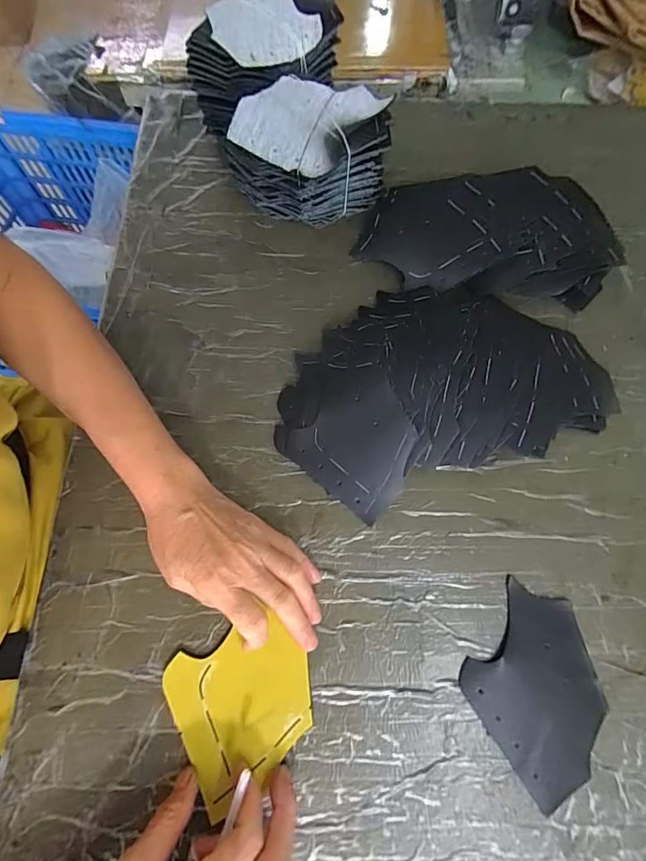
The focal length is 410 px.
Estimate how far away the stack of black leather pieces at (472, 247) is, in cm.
42.0
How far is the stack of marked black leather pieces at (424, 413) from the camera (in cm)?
37.2
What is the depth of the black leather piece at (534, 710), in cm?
31.4
